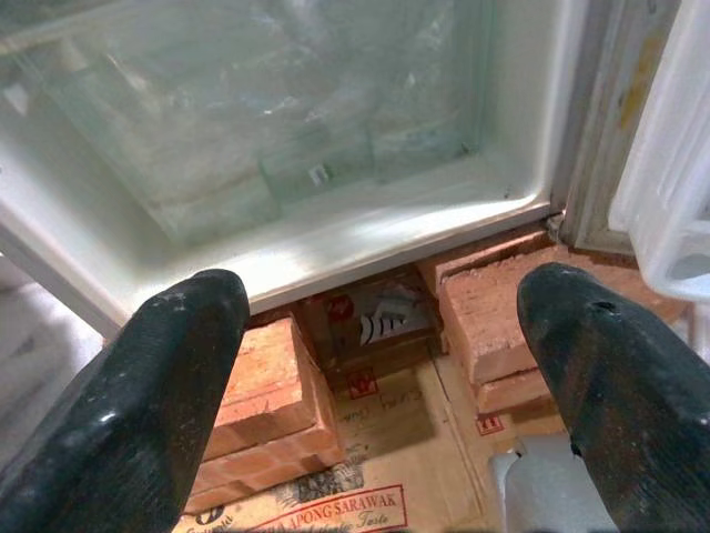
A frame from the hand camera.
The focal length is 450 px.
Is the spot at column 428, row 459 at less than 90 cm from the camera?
yep
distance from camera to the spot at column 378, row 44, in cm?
37.9 cm
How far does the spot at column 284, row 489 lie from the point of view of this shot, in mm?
529 mm
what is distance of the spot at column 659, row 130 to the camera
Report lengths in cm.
27.8 cm
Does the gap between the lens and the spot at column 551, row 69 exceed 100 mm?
yep
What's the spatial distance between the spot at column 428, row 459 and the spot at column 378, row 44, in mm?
435 mm
